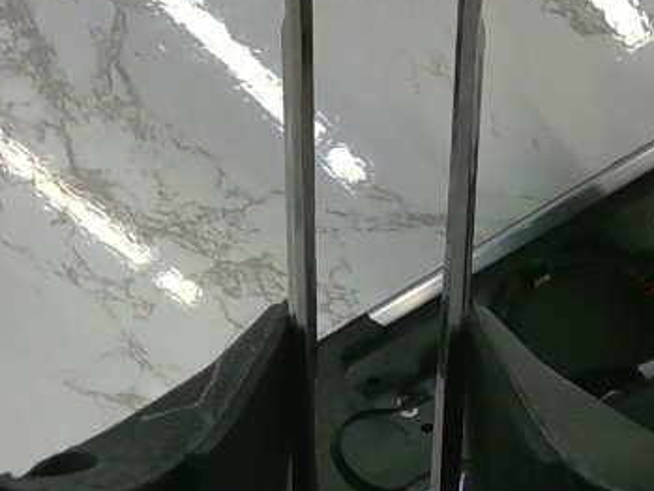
Operator: From the camera's point of view, is pixel column 407, row 370 more than 24 cm away?
Robot: Yes.
Operator: Is pixel column 74, row 430 in excess of 70 cm from the lens?
Robot: No.
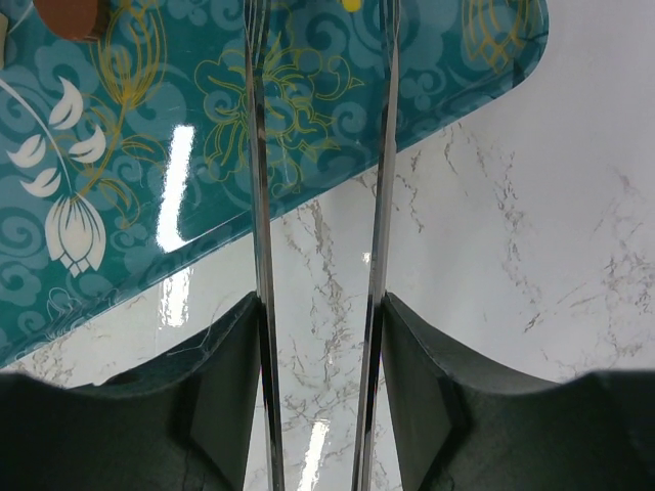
Operator: From the camera's point of view, is pixel column 17, row 230 more than 42 cm away?
Robot: No.
Operator: Is pixel column 173, row 126 in excess of 30 cm from the lens?
Robot: No.
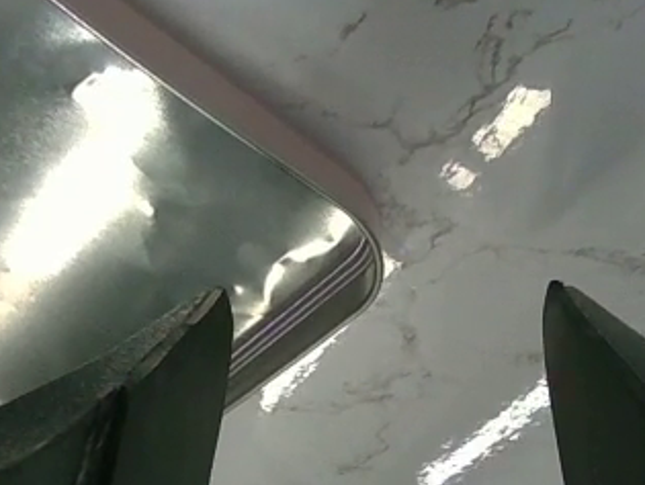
Operator: From the camera's point of view, is pixel column 242, row 312 more than 8 cm away?
Robot: Yes.
Operator: Is pixel column 377, row 62 in excess of 9 cm from the lens?
Robot: Yes.
